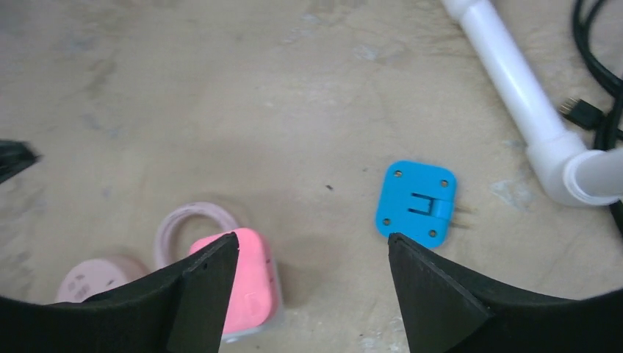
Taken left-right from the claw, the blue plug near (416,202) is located 0.080 m to the right.
